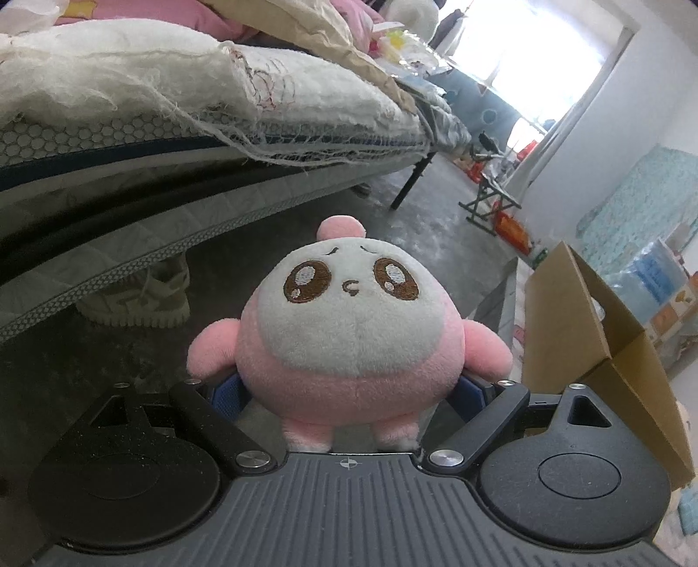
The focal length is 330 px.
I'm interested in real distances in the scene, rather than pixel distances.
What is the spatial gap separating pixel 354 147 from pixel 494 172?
314.1cm

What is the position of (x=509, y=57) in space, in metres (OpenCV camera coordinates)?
(1.821, -2.642, 2.746)

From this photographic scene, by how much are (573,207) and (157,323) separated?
271.1 cm

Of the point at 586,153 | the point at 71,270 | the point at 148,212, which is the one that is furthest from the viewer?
the point at 586,153

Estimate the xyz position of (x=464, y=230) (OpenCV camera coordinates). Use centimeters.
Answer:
(67.6, -34.2, 185.3)

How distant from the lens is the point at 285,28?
29.7 centimetres

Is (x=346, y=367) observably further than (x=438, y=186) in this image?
No

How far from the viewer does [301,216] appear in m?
1.085

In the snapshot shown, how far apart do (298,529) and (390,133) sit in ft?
1.753

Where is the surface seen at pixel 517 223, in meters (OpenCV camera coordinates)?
(1.296, -0.501, 2.282)

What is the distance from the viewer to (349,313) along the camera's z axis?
0.309ft

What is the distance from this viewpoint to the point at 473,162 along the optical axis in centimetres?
312.9

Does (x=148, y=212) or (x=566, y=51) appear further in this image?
(x=566, y=51)

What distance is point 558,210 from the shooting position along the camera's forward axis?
2.168m

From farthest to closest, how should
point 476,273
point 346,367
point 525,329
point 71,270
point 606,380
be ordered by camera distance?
point 476,273 > point 525,329 > point 71,270 > point 606,380 > point 346,367

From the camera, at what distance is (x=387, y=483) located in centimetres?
5.5

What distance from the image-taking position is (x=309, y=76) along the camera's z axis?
10.42 inches

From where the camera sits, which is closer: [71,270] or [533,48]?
[71,270]

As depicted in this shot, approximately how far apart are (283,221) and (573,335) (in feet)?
2.942

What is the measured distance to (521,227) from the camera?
2.286 meters

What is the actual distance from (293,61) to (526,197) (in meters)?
2.562

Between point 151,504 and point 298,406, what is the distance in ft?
0.178

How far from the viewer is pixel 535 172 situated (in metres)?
2.217
